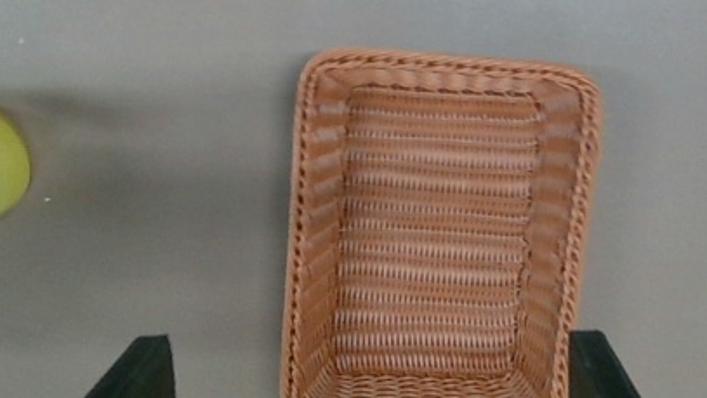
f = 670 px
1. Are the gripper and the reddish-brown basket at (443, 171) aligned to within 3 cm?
no
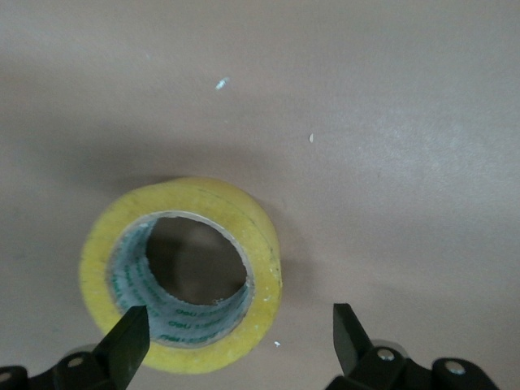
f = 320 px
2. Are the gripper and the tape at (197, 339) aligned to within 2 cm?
no
